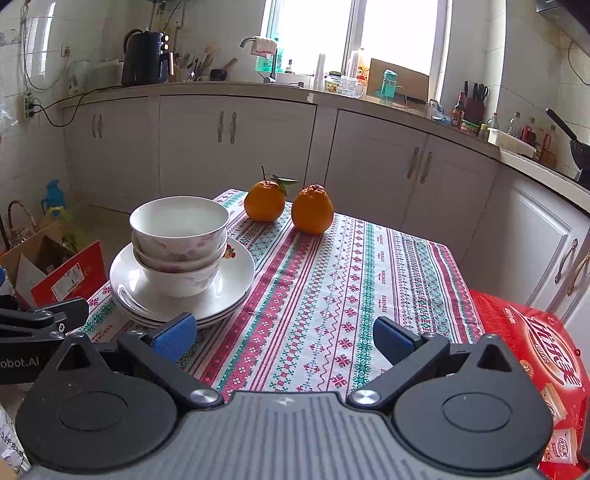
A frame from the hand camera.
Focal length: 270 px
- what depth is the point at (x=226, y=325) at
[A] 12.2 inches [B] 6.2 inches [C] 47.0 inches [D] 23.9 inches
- A
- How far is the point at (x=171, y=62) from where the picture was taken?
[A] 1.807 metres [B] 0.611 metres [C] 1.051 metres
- C
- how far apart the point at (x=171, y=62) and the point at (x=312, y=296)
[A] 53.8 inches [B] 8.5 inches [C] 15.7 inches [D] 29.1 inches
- A
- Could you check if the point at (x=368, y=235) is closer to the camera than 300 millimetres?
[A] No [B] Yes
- A
